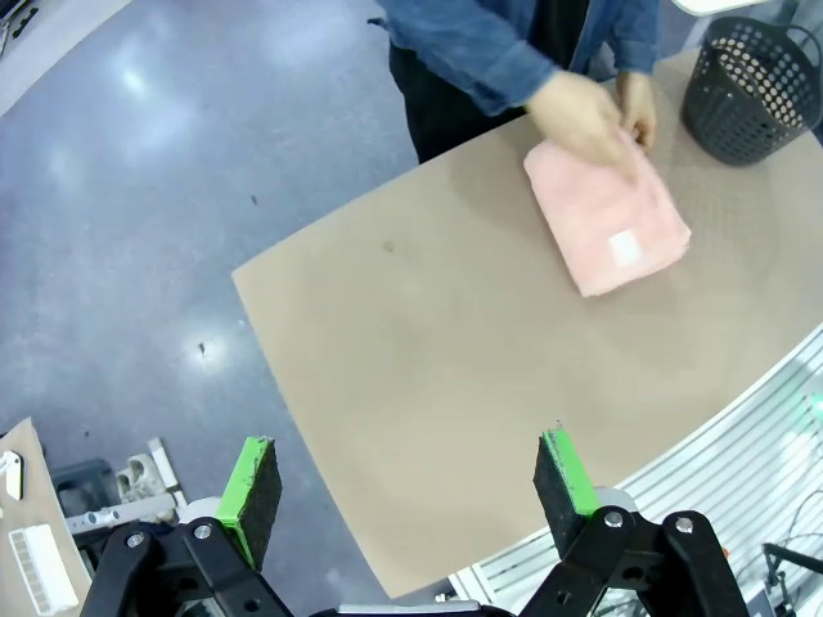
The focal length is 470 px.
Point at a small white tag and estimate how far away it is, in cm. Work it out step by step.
Pixel: (626, 251)
Opposite edges: (618, 234), (632, 264)
Apparent size = √((632 - 618)² + (264 - 234)²) = 33 px
Physical size ≈ 4.6 cm
Distance from the camera = focal length · physical size / apparent size = 470 · 4.6 / 33 = 65.5 cm
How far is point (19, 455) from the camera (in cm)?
88.8
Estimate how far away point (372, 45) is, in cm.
185.0
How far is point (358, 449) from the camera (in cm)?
68.4
